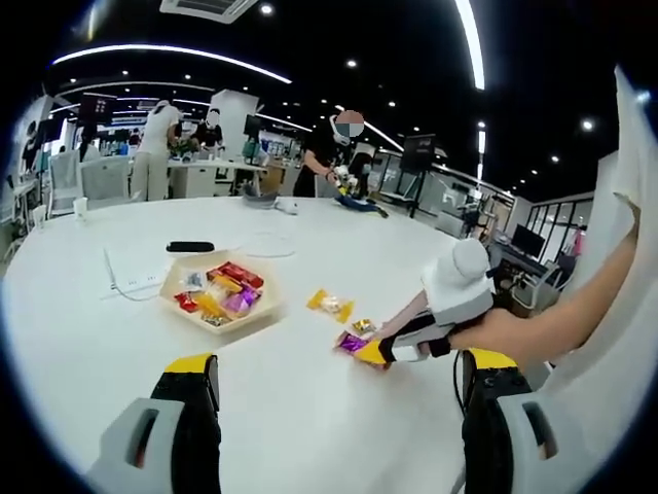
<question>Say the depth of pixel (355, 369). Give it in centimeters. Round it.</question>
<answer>27 centimeters</answer>
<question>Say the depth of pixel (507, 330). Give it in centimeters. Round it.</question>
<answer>16 centimeters</answer>
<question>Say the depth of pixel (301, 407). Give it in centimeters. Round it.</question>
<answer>20 centimeters</answer>
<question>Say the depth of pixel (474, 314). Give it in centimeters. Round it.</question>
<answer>17 centimeters</answer>
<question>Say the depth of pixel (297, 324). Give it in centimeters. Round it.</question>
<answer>32 centimeters</answer>
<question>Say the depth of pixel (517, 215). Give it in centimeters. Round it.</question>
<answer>453 centimeters</answer>
